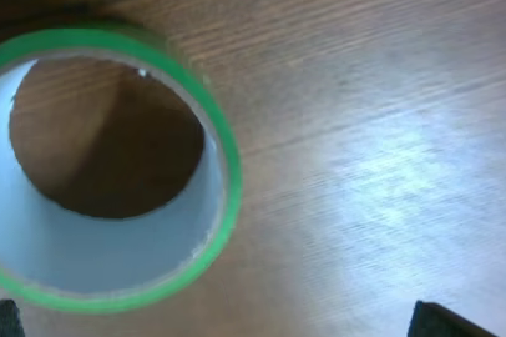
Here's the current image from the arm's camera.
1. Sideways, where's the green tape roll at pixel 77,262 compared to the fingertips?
5.3 cm left, more or less.
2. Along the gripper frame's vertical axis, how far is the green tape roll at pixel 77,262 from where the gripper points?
It's 2.2 cm down.
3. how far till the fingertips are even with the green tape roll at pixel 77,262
5.1 cm or so.
